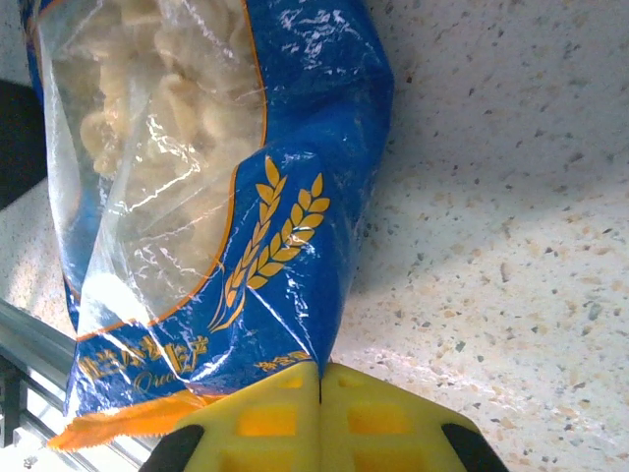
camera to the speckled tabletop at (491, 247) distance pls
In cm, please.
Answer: It's roughly 13 centimetres from the lens.
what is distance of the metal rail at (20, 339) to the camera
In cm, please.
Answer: I'd say 31 centimetres.
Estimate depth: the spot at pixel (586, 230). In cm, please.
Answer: It's about 11 centimetres away.
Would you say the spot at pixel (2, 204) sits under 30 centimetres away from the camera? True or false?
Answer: true
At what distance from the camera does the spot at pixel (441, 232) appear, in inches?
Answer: That's 5 inches.
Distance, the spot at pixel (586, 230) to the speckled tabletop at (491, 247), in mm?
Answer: My estimate is 26 millimetres.
